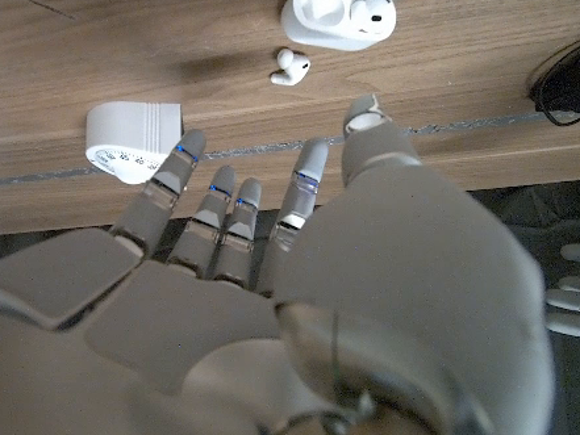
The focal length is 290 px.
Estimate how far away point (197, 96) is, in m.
0.24
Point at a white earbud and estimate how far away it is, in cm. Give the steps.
Location: (292, 62)
Edge pixels: (286, 84), (295, 54)
Apparent size = sqrt((295 - 286)**2 + (84 - 54)**2) = 31 px
Actual size ~ 2.2 cm
Distance from the camera = focal length * actual size / apparent size = 290 * 2.2 / 31 = 20.6 cm
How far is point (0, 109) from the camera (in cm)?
24.0
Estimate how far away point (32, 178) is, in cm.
37.1
